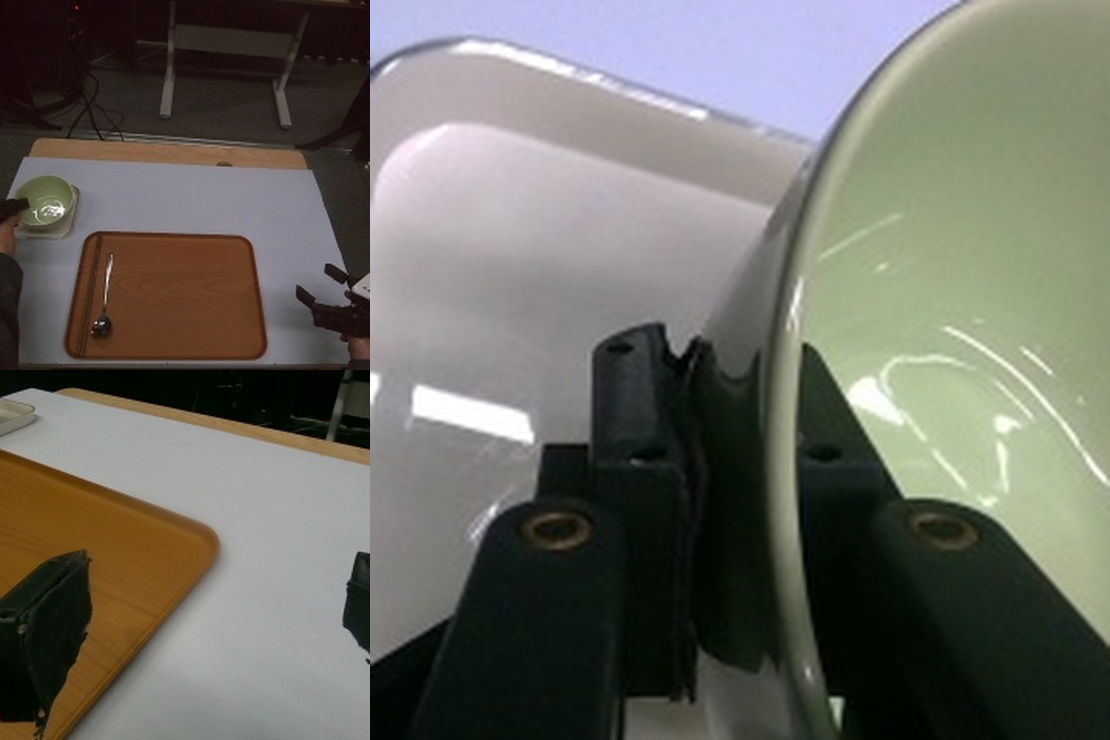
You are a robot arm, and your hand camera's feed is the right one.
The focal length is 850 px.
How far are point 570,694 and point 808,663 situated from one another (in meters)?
0.022

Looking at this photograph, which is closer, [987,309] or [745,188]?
[987,309]

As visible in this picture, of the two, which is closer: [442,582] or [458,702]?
[458,702]

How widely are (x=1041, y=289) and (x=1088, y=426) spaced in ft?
0.088

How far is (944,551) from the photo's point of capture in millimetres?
69

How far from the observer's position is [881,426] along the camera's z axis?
155 mm

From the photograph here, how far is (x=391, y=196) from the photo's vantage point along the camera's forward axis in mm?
164

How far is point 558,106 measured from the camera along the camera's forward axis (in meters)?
0.182

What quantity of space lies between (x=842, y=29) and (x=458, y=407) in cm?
16.4

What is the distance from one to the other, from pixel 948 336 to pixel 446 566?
3.81 inches

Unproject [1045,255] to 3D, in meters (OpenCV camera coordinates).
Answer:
(0.049, -0.019, 0.146)

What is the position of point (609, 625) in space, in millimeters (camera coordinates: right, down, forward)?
(-9, 18, 59)

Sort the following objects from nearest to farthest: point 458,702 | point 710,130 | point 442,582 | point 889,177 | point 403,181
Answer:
1. point 458,702
2. point 889,177
3. point 442,582
4. point 403,181
5. point 710,130

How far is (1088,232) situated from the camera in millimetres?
142

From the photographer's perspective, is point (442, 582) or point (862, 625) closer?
point (862, 625)

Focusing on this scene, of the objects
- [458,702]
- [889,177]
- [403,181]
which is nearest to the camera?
[458,702]

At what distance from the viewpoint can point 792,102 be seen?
22.8 cm

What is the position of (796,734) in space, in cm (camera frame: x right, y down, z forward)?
(0.4, 2.9, 6.8)

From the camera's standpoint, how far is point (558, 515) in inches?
2.80

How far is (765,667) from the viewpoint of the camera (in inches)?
2.80

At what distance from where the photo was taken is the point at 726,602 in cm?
7.8

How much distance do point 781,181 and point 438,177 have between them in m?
0.080

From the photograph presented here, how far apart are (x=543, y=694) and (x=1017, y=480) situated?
0.126 m
